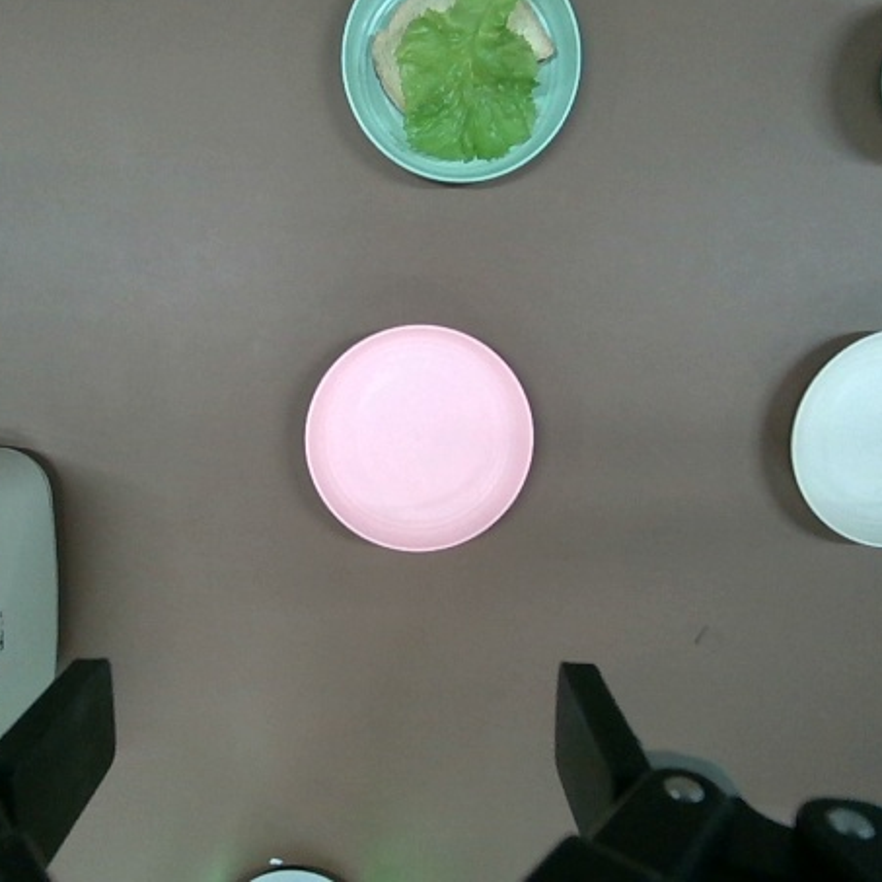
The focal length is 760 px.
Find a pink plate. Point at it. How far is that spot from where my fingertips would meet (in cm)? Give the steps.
Where the fingertips would meet: pixel (334, 708), depth ≈ 16.4 cm
Pink plate: pixel (421, 415), depth ≈ 67.7 cm
Forward = object depth − fingertip depth = 67.7 − 16.4 = 51.3 cm
Right of the fingertips ≈ 4.6 cm
Down from the fingertips ≈ -6.9 cm
Distance = √(forward² + right² + down²) = √(51.3² + 4.6² + (-6.9)²) = 52.0 cm
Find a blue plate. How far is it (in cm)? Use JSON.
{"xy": [357, 39], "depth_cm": 62.9}
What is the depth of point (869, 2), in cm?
64.2
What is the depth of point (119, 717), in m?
0.712
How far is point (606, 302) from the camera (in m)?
0.670
